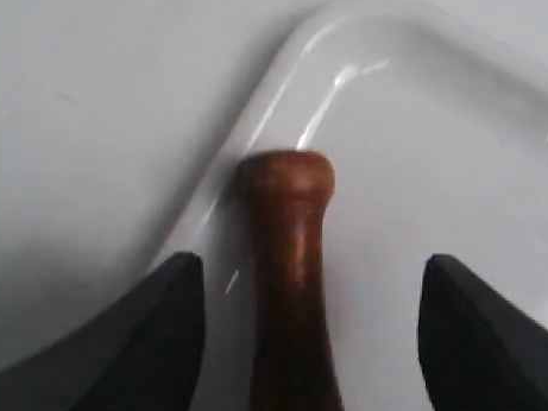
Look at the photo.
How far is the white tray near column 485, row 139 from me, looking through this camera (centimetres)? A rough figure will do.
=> 16 cm
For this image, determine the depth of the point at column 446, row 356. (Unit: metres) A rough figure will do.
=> 0.10 m
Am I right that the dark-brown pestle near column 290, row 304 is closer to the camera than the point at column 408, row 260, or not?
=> yes
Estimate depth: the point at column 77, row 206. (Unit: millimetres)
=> 159 mm
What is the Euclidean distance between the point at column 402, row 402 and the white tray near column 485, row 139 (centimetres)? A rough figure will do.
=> 7 cm
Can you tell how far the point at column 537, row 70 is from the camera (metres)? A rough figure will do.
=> 0.15 m
